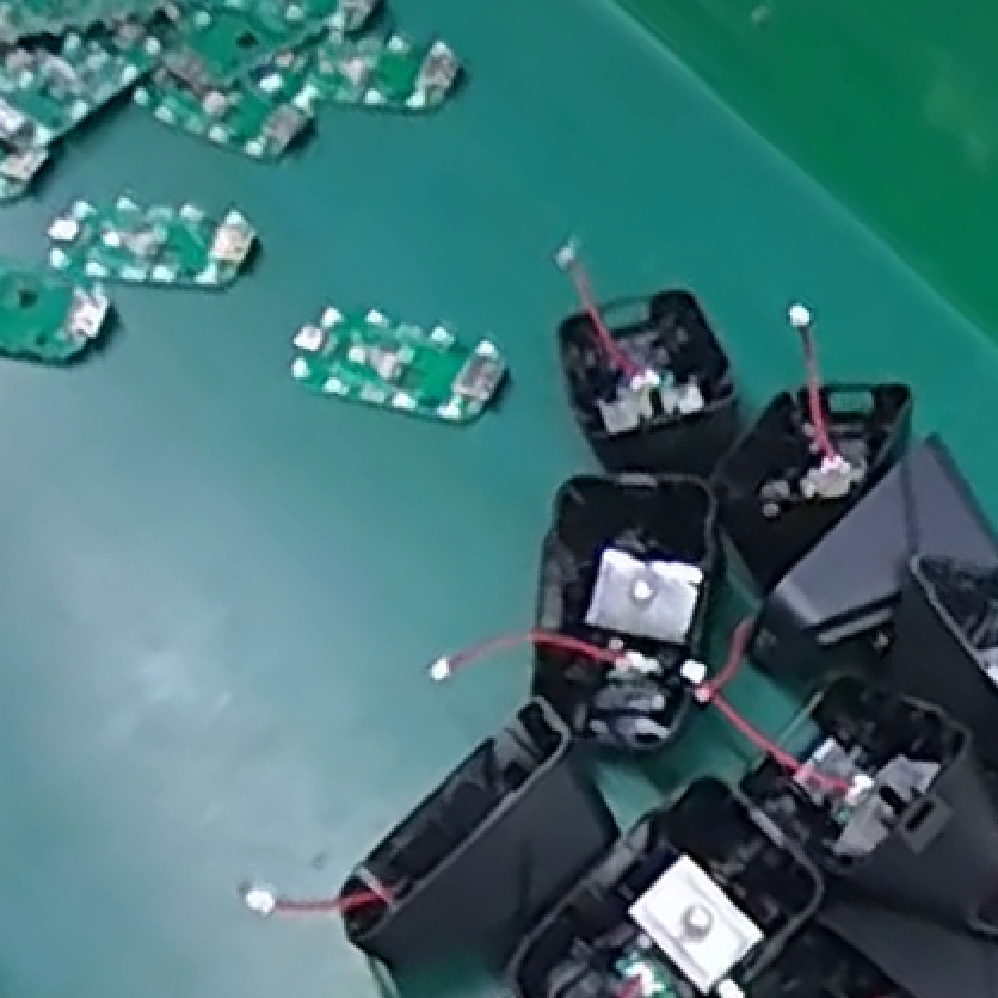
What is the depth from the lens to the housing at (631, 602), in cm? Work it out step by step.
Edge pixels: (644, 474), (608, 752)
Real size across the line of sight ≈ 7.1 cm
Size in the image = √((644 − 608)² + (752 − 474)²) = 280 px
Focal length ≈ 1720 px
Depth = focal length × real size ÷ size in the image = 1720 × 7.1 ÷ 280 = 43.6 cm
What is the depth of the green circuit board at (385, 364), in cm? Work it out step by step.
Edge pixels: (292, 340), (504, 388)
Real size across the line of sight ≈ 6.5 cm
Size in the image = √((504 − 292)² + (388 − 340)²) = 217 px
Depth = focal length × real size ÷ size in the image = 1720 × 6.5 ÷ 217 = 51.5 cm
